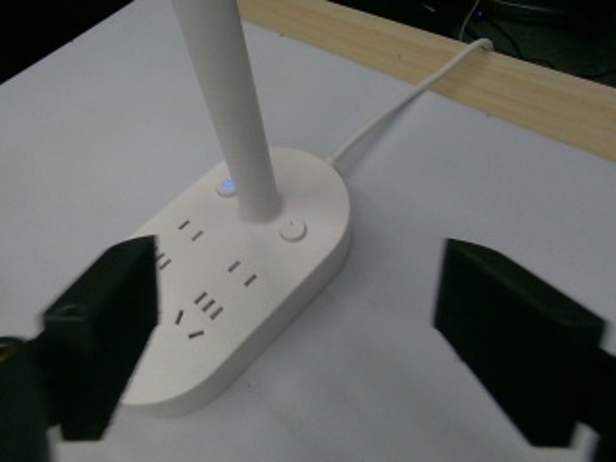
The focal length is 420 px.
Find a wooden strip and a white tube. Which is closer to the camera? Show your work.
Wooden strip: pixel (605, 120), depth ≈ 28.0 cm
White tube: pixel (218, 83), depth ≈ 16.5 cm
Depths: 16.5 < 28.0
Closer: white tube
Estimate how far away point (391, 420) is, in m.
0.20
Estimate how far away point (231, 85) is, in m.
0.17
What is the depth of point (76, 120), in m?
0.38
